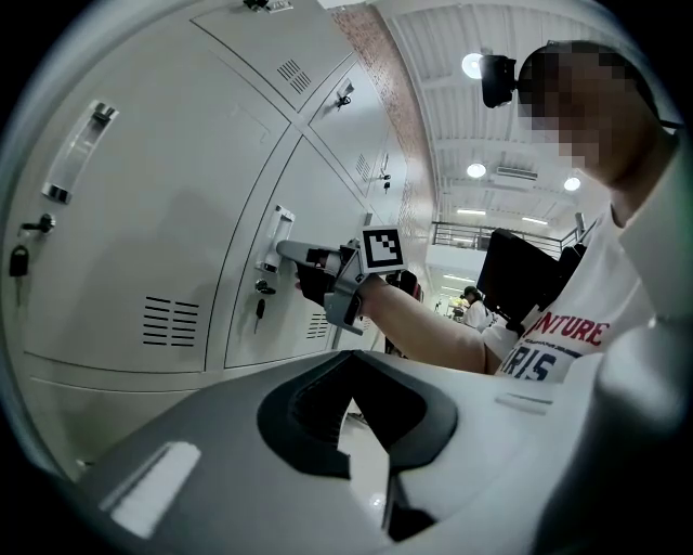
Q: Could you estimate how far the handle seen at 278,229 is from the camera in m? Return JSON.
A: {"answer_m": 0.251}
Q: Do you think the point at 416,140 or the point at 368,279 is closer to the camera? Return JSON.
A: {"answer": "point at 368,279"}
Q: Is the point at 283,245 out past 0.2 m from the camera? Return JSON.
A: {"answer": true}
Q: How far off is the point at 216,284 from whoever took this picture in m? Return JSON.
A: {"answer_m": 0.182}
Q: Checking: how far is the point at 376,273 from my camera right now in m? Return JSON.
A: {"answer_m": 0.211}
